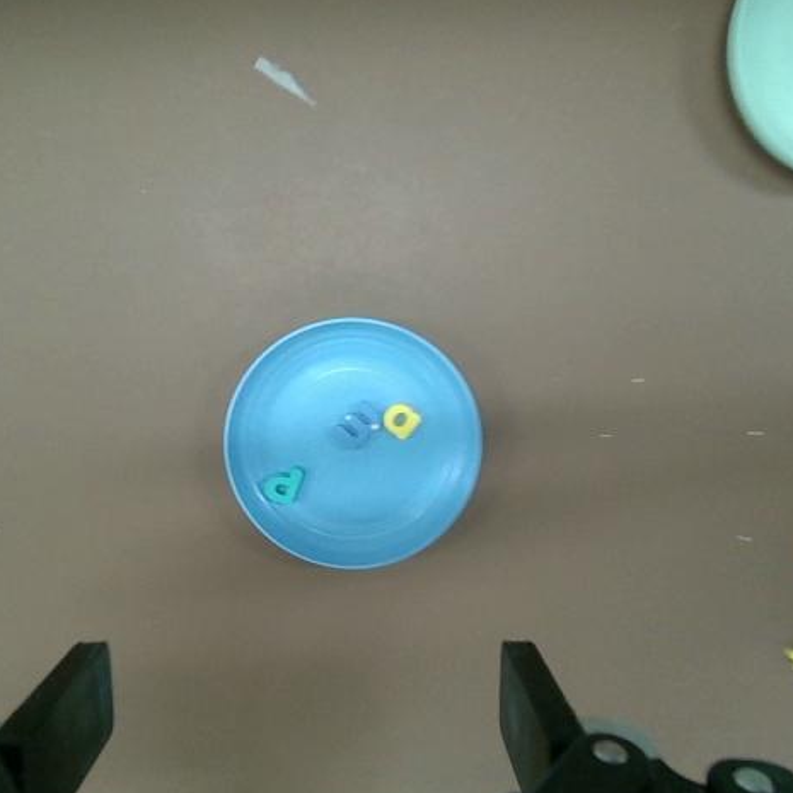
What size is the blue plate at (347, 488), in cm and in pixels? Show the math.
Actual span ≈ 19.9 cm
Edge pixels: (224, 444), (481, 444)
Apparent span = 481 − 224 = 257 px
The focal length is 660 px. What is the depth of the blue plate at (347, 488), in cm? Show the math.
Depth = focal length × actual span ÷ apparent span = 660 × 19.9 ÷ 257 = 51.1 cm
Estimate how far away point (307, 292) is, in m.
0.52
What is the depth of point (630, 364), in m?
0.53
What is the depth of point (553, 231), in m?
0.51
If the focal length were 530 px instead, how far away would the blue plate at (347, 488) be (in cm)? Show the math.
Depth = focal length × actual span ÷ apparent span = 530 × 19.9 ÷ 257 = 41.0 cm
